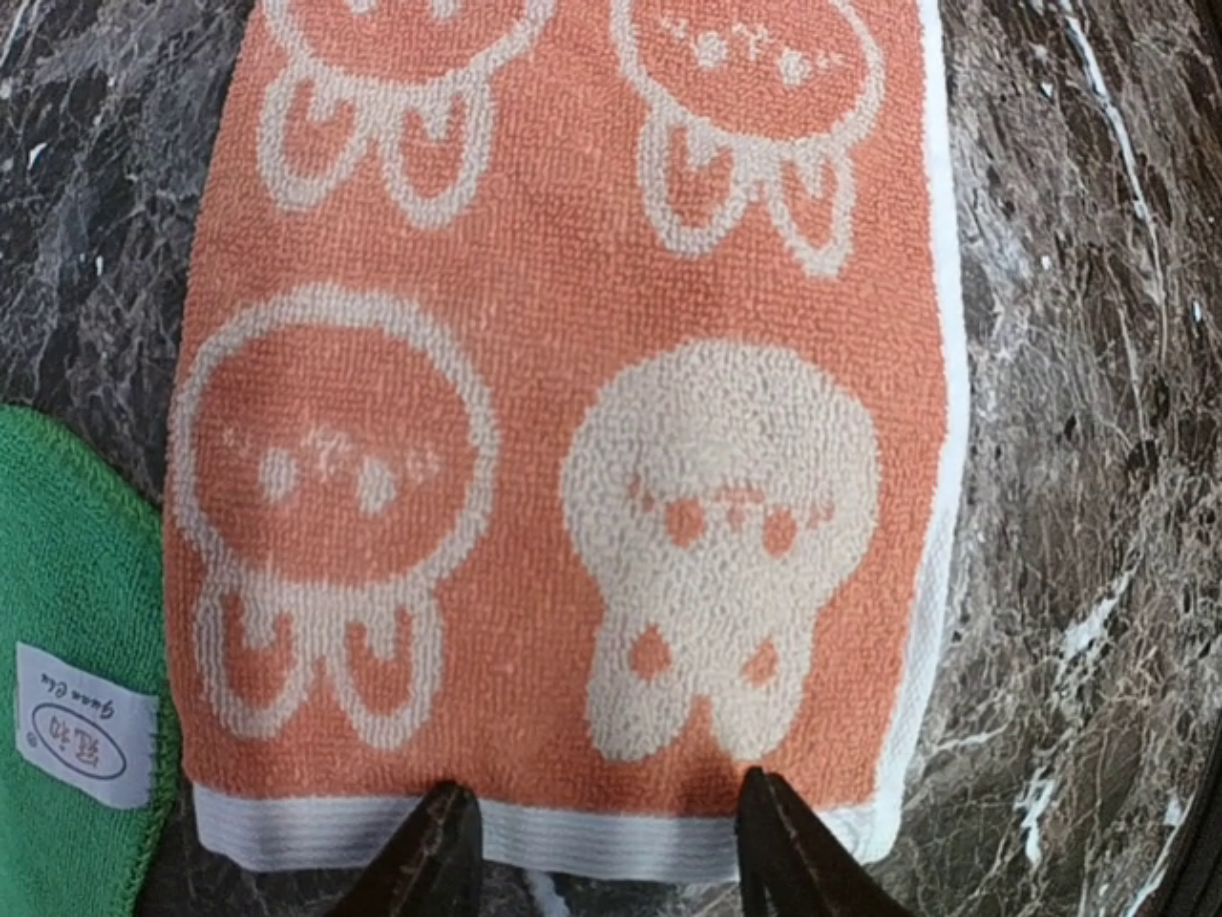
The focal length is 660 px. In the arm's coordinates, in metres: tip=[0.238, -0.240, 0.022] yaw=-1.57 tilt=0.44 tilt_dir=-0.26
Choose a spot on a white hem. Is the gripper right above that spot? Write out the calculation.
White hem: at (287, 826)
Going straight down, the gripper lands at: (608, 802)
Gap right in the picture ≈ -0.054 m
Gap up in the picture ≈ -0.005 m
Picture right, in the arm's axes = (cos(yaw), sin(yaw)) = (cos(-1.57), sin(-1.57)) = (0.001, -1.000)
Picture up, in the arm's axes = (-sin(yaw), cos(yaw)) = (1.000, 0.001)
Move = gap right · picture right + gap up · picture up = -0.054 · (0.001, -1.000) + (-0.005) · (1.000, 0.001) = (-0.005, 0.054) m
New position = tip + move = (0.238, -0.240) + (-0.005, 0.054) = (0.233, -0.186) m
Length of the move = √((-0.005)² + 0.054²) = 0.054 m
Lined up (within 0.02 m)? 0.054 ≥ 0.02, so no
